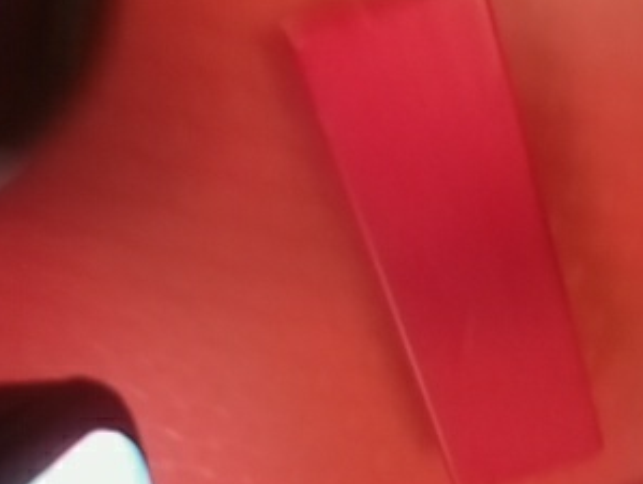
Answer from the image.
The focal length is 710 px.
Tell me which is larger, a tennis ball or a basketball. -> A basketball is larger than a tennis ball.
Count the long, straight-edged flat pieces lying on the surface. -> Just one
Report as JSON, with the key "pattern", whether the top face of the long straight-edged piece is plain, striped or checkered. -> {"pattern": "plain"}
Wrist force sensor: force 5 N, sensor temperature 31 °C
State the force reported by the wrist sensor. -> 5 N
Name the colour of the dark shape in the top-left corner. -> Black
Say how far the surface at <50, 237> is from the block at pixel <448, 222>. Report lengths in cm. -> 7.1 cm
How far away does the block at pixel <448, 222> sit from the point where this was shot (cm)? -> 12.1 cm
